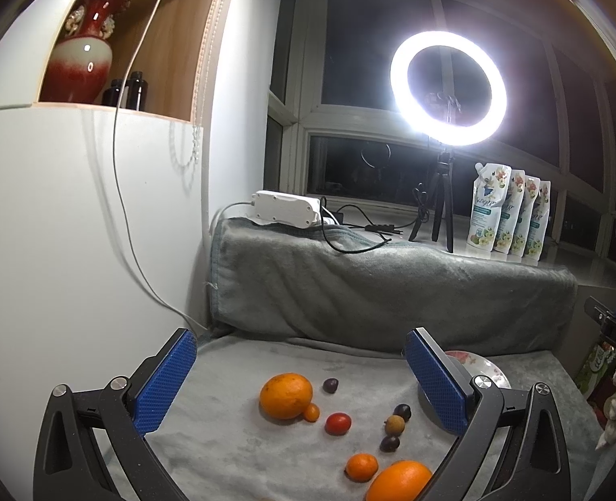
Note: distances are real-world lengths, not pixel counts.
point-to-point distance the spot at pixel (220, 270)–the spot at pixel (331, 269): 191 millimeters
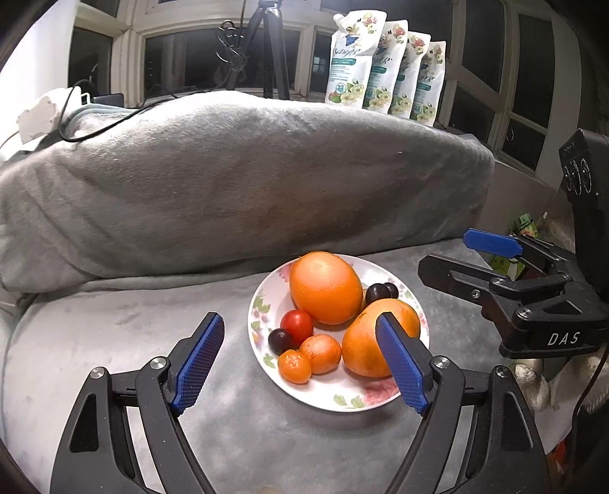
point-to-point distance the spot at pixel (488, 212)–the spot at pixel (466, 176): 211 millimeters
